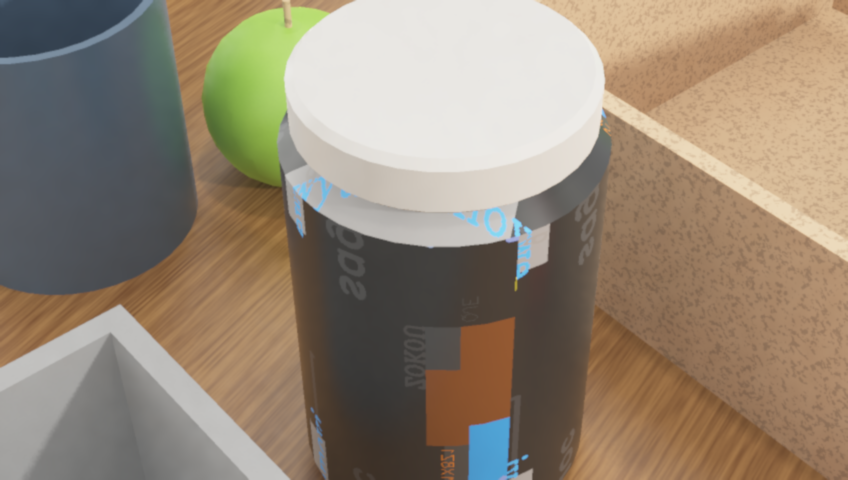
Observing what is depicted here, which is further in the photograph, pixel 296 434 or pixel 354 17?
pixel 296 434

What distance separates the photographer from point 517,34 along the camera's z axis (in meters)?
0.31

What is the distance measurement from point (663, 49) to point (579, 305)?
0.19m

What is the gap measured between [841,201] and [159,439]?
25.3 cm

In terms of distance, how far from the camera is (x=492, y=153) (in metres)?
0.28

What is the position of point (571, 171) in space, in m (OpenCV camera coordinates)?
(0.032, -0.015, 0.294)

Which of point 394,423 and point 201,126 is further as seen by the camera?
point 201,126

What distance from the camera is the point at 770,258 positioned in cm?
35.3

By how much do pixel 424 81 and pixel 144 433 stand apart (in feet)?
0.38

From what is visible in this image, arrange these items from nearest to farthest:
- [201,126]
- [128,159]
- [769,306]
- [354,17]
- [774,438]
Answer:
[354,17] → [769,306] → [774,438] → [128,159] → [201,126]

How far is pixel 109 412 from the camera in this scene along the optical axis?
1.090ft

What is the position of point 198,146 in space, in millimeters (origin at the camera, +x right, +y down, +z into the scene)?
(-82, -34, 489)

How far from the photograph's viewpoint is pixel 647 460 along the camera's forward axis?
0.38 metres

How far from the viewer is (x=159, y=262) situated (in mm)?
443

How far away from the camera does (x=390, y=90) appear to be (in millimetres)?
295

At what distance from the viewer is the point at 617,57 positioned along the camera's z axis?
46.5 cm

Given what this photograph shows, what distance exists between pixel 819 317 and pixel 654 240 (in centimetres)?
5.7
